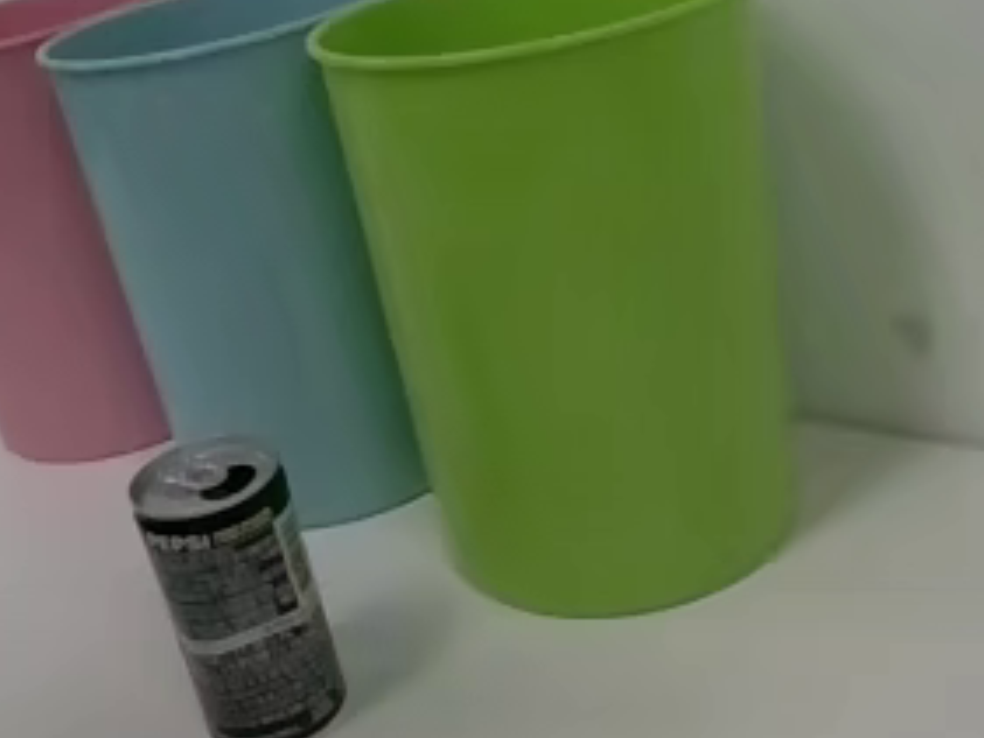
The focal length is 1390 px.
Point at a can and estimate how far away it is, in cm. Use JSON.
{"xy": [225, 543], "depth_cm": 44.7}
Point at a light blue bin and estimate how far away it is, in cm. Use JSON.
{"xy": [215, 166], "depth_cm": 55.5}
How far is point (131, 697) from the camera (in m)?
0.535
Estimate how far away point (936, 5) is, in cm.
51.7
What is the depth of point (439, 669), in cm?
51.5
